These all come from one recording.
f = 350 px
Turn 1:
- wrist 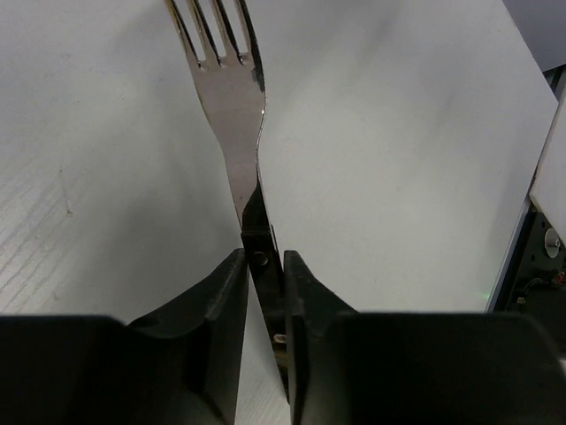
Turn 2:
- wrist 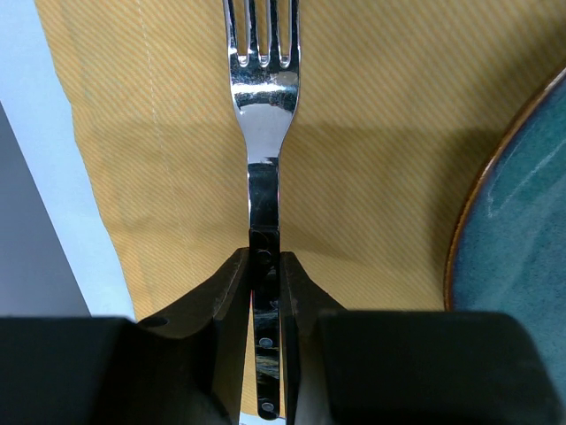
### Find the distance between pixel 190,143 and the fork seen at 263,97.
4.2 cm

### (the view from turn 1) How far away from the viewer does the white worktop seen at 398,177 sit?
24.6 cm

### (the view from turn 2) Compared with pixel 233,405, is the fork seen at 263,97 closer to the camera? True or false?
False

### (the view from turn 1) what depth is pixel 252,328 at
18.3 cm

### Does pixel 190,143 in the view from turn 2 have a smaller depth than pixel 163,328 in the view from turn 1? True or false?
False

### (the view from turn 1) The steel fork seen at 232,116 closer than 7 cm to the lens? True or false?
False

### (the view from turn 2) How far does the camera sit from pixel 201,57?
12.3 cm

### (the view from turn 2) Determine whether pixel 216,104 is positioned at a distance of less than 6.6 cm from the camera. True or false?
False

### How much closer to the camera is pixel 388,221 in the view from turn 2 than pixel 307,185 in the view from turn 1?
6.2 cm

